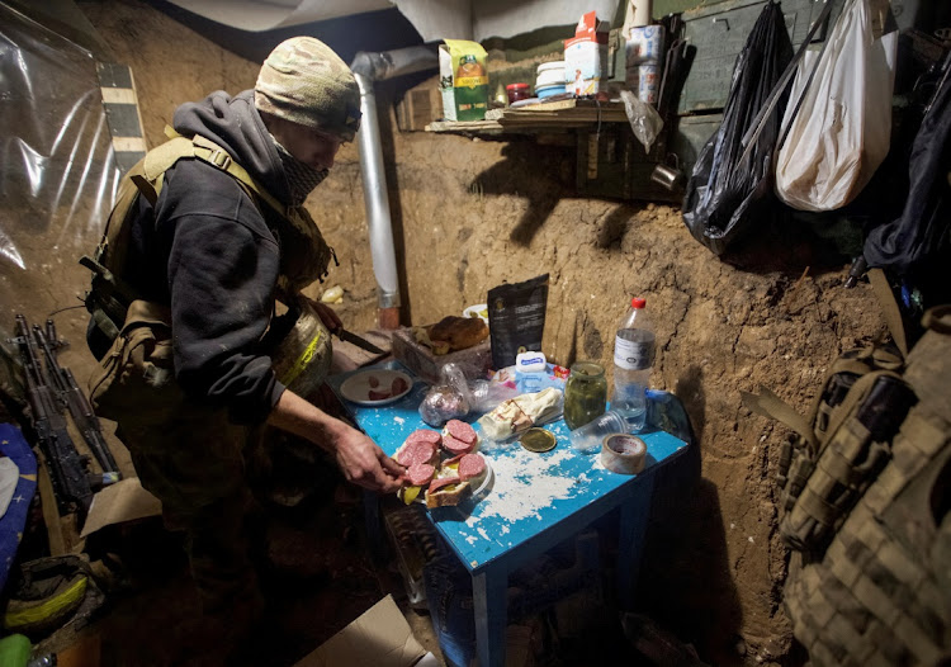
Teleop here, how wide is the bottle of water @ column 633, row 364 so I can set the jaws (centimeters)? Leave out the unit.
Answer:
8.6
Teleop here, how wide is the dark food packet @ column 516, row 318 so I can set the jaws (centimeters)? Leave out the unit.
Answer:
15.1
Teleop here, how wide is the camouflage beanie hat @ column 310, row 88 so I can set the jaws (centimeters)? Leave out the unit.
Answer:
21.4
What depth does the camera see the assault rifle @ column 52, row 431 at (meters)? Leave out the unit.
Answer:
1.708
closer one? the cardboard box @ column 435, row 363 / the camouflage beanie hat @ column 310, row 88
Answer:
camouflage beanie hat
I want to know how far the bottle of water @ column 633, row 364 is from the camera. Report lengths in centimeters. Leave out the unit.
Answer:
116.1
